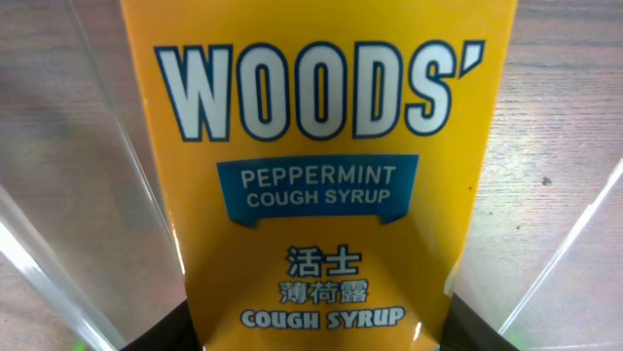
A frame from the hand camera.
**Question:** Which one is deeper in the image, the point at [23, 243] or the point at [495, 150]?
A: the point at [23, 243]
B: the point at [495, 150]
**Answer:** A

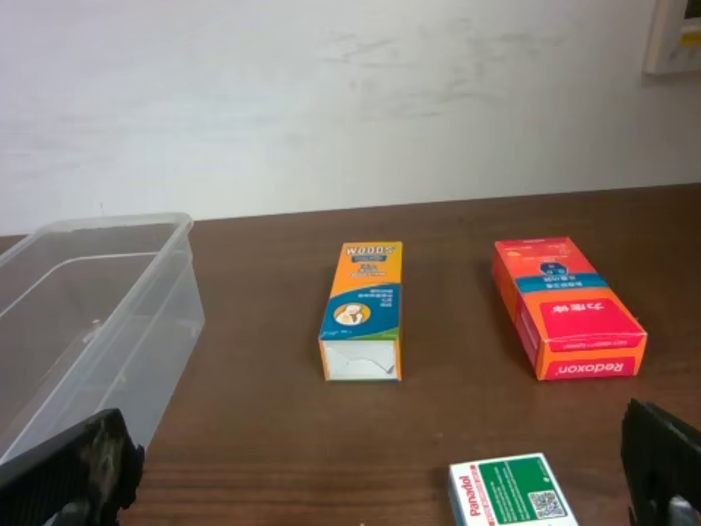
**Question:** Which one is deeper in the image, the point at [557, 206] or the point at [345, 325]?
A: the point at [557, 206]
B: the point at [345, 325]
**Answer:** A

